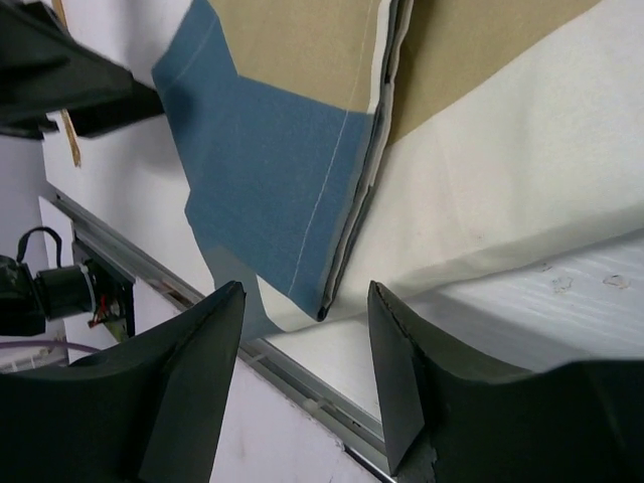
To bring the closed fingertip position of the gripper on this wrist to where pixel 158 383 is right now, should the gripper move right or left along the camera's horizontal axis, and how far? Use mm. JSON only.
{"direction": "left", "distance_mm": 24}

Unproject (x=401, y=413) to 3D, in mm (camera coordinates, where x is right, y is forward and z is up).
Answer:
(18, 89, -38)

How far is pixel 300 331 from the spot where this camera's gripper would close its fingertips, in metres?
0.09

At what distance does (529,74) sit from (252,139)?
0.428 ft

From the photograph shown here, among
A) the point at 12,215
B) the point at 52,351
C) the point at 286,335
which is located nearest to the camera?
the point at 286,335

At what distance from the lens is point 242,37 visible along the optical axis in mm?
212

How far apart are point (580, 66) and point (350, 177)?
0.08 meters

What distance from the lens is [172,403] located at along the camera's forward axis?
7.8 centimetres

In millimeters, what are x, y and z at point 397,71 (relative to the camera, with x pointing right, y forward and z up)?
(31, 158, 71)

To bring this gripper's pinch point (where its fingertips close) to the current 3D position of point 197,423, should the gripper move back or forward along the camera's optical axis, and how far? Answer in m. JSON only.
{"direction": "back", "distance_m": 0.055}

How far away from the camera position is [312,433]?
0.781ft

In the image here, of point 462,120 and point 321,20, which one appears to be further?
point 321,20

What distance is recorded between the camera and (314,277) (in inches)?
7.15

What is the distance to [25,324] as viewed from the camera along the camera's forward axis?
420 millimetres

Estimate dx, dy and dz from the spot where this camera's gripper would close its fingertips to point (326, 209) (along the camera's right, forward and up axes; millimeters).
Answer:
(8, 21, 33)

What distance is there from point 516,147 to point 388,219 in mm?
60

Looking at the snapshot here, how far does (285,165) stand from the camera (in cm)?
18.7

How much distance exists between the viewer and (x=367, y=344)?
199 mm

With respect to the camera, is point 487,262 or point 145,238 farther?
point 145,238

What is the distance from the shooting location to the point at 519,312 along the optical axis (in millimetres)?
141

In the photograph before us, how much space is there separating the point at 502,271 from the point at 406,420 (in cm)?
8.1

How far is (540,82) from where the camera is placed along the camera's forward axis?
124mm

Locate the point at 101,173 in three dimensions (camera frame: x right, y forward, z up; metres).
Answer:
(-0.252, 0.445, 0.084)

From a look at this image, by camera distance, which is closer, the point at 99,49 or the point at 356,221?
the point at 356,221

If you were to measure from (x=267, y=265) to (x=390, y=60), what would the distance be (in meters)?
0.11

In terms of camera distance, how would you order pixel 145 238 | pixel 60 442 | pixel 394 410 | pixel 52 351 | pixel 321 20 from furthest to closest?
1. pixel 52 351
2. pixel 145 238
3. pixel 321 20
4. pixel 394 410
5. pixel 60 442

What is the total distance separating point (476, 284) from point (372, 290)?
1.74 inches
